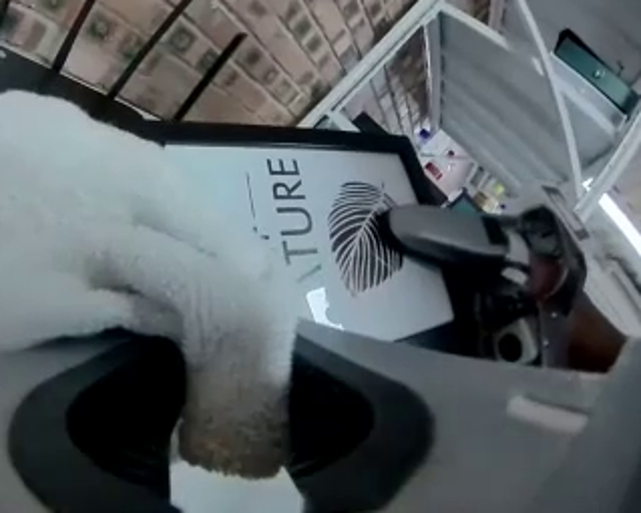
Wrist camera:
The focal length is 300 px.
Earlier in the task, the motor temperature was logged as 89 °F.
Which sits further from the lens, point [356, 89] or point [97, 365]?
point [356, 89]
I'd like to know the distance between the spot at pixel [107, 238] and point [356, 89]. (in inches) Leave out the unit.
31.8
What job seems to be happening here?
Something soft and white is being handled over a grey object with dark openings, but the exact task isn't clear.
With point [35, 409] as zero, what's the depth of point [197, 405] (inches)? Leave out the unit.
1.5
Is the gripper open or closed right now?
Can't tell from this view
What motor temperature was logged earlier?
89 °F
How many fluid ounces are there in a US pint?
There are 16 US fluid ounces in a US pint.
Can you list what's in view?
Fuzzy white item, black-framed panel with a leaf design, dark grey device, brick-patterned surface, white frame
